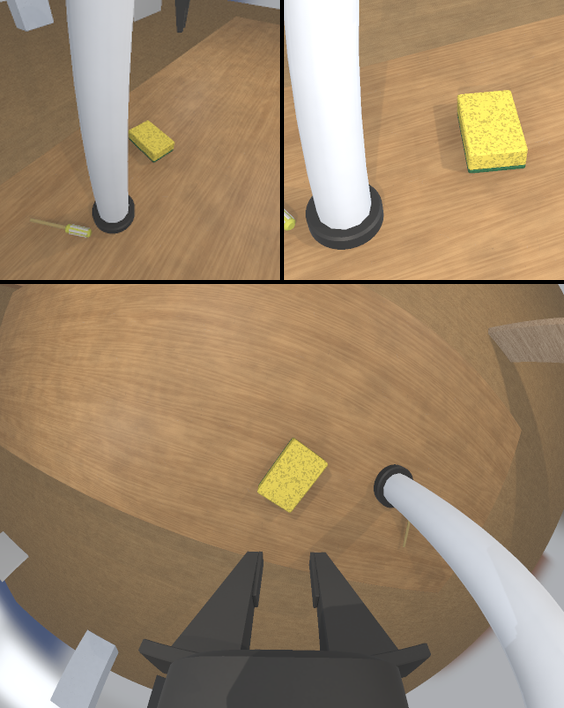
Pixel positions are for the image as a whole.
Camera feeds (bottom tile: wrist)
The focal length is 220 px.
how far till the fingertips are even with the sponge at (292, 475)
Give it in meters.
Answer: roughly 0.260 m
